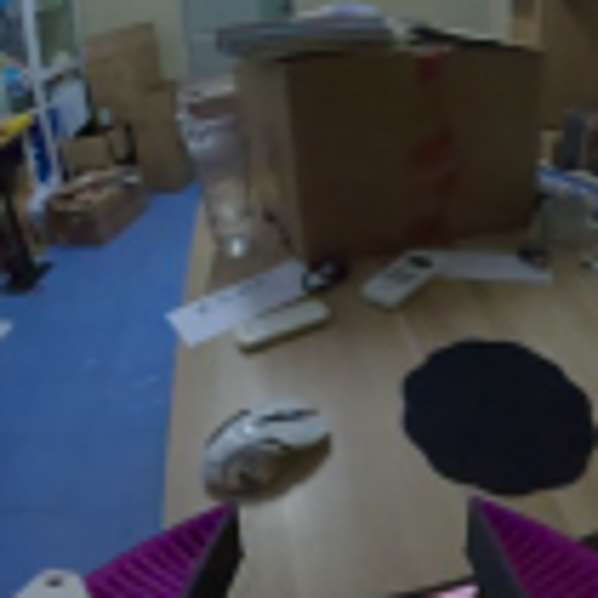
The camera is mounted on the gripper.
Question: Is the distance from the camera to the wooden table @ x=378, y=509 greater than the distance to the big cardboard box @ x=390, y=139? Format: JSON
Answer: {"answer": false}

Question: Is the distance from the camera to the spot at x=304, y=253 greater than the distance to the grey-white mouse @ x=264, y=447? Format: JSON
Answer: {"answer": true}

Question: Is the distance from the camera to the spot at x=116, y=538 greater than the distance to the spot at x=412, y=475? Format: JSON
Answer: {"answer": true}

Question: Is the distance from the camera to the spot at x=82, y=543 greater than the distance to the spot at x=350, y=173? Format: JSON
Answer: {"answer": true}

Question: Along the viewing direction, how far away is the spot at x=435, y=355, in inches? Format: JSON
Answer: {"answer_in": 21.5}

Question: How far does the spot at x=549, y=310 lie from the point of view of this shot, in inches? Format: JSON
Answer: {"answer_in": 23.4}

